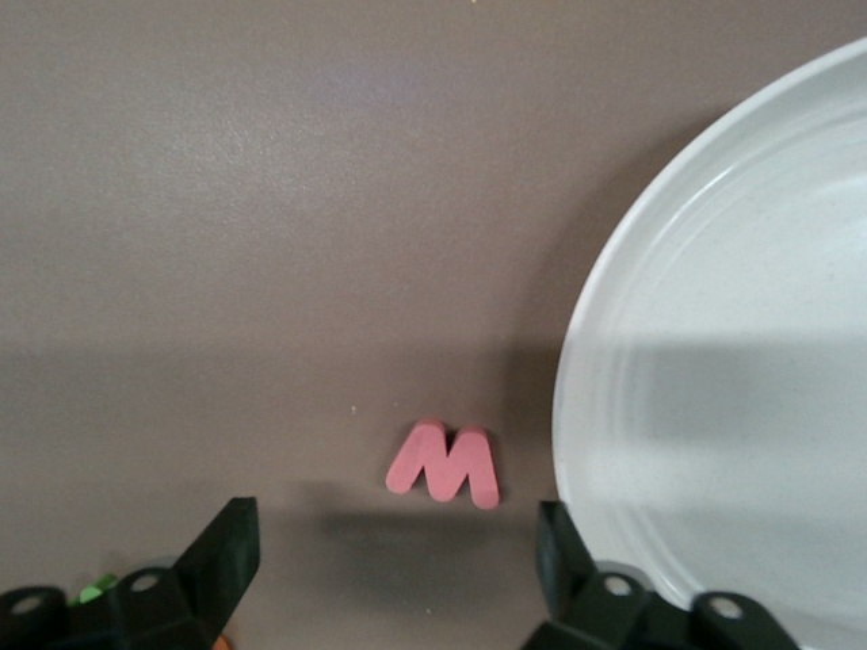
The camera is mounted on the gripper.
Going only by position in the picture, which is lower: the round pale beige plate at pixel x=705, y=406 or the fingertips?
the fingertips

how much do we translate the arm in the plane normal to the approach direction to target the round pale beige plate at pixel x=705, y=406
9.1 centimeters right and 3.7 centimeters up

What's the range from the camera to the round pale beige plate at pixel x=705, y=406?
15.6 centimeters

